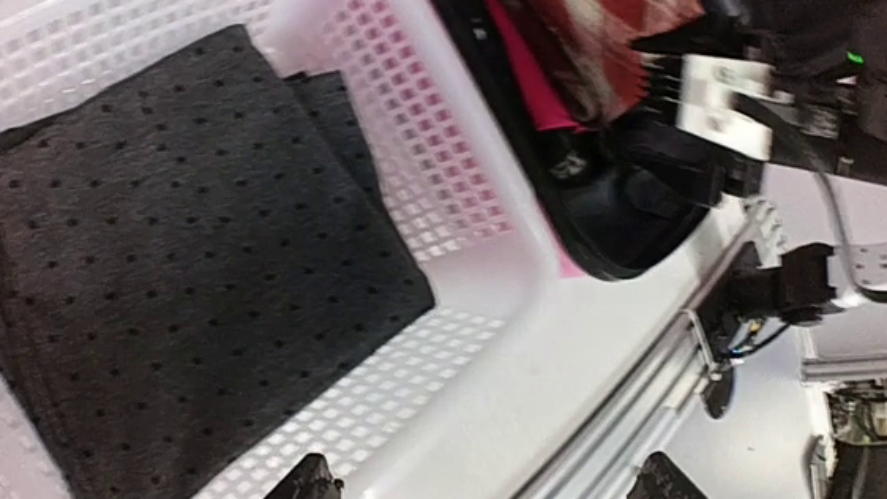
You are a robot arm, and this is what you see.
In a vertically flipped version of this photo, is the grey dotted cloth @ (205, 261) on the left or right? left
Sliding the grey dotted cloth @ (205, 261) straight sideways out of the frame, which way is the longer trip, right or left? right
